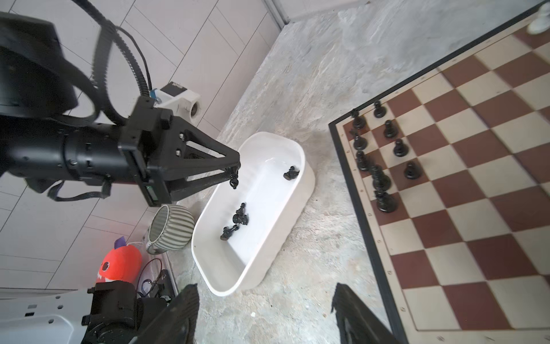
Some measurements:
Would moving the black pawn at 402,148 a bit to the left, as the camera sees it, bring it sideways closer to the ribbed grey mug at 172,225? Answer: yes
Would cropping away the left half of this picture keep the ribbed grey mug at 172,225 in view? Answer: no
Which is nearer to bumping into the top border of the picture: the black pawn at 402,148 or the ribbed grey mug at 172,225? Answer: the black pawn
After turning the picture upside down, would the black pawn at 402,148 end up nearer the bottom edge than the ribbed grey mug at 172,225? Answer: yes
